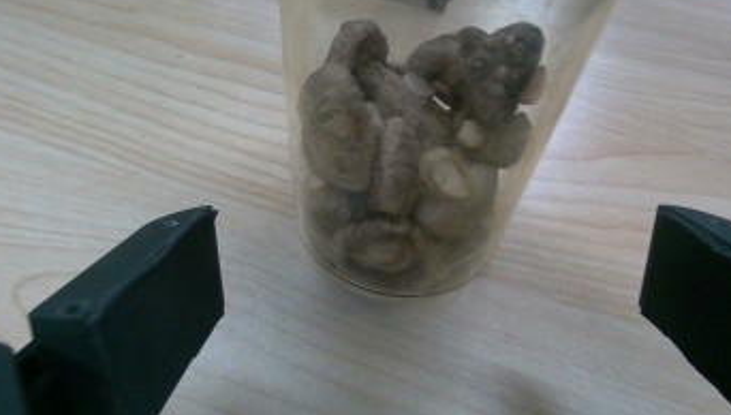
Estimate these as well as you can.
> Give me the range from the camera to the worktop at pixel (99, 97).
17.4 cm
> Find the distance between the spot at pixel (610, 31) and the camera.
23.4 cm
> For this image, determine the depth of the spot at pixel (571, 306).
13.1 cm
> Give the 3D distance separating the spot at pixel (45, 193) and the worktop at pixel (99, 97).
4.6 cm
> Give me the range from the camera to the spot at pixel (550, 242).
14.5 cm
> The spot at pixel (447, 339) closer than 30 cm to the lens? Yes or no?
yes
